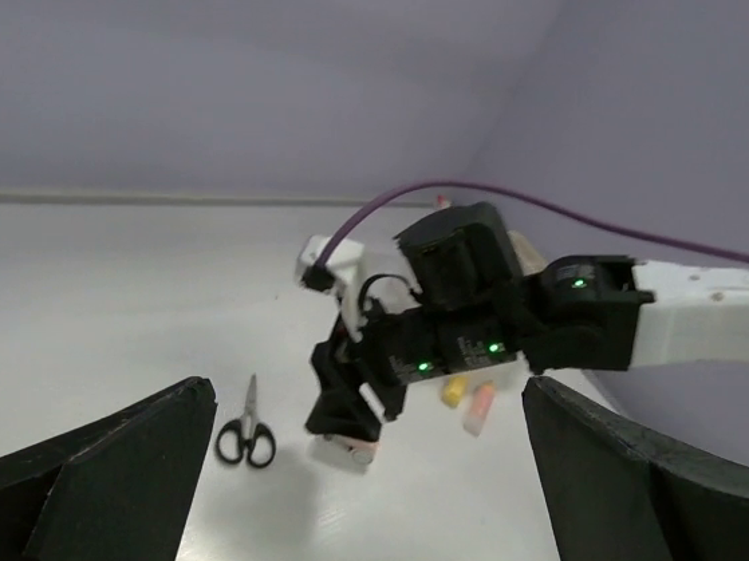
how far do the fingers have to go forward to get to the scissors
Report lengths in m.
0.169
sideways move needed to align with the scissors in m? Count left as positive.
0.134
